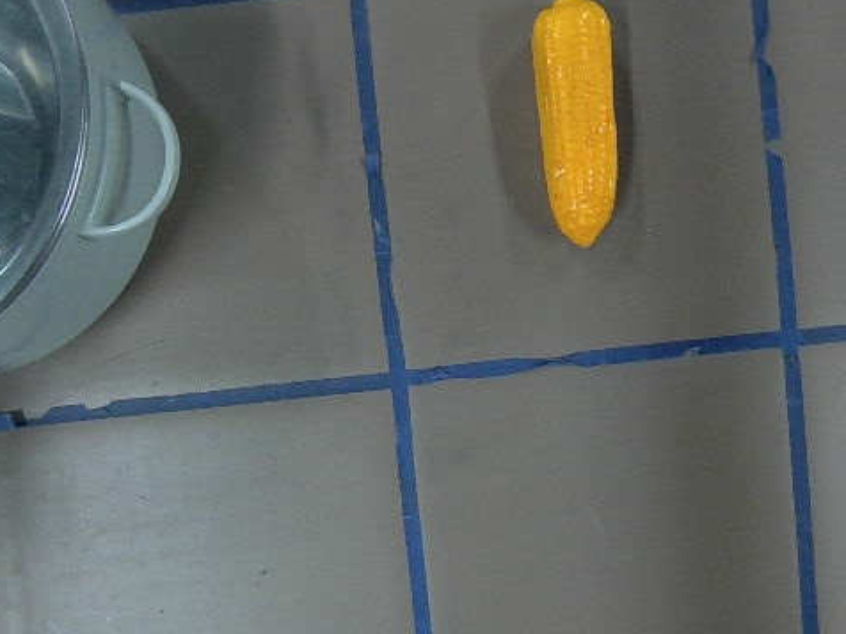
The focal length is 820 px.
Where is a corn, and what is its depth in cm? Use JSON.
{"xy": [578, 118], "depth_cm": 45.6}
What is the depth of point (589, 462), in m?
0.499
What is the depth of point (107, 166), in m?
0.370
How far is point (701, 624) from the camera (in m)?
0.504
